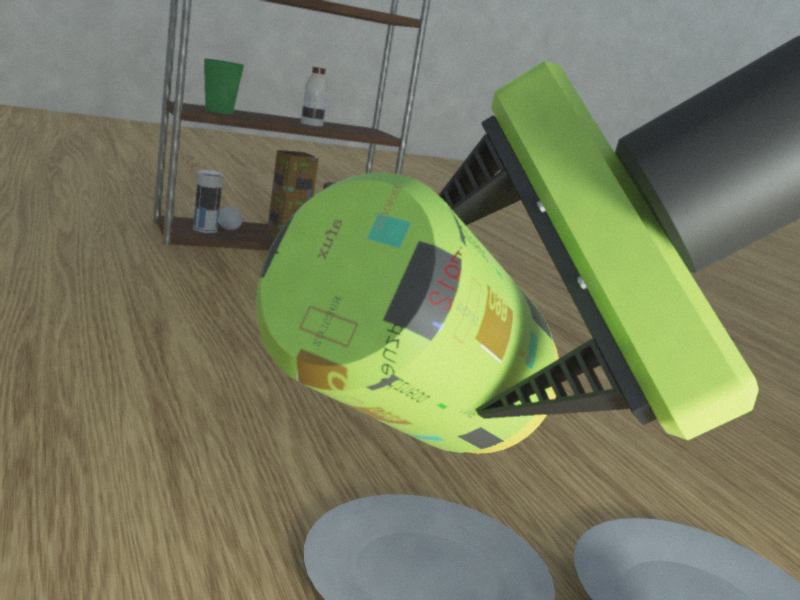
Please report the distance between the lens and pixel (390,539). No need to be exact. around 80 centimeters
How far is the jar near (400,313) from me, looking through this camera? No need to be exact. around 23 centimeters
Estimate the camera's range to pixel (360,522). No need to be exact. around 81 centimeters
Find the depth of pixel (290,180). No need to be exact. around 179 centimeters
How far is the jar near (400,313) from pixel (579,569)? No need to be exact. around 63 centimeters
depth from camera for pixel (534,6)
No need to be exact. around 406 centimeters
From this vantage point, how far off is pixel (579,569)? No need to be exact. around 78 centimeters
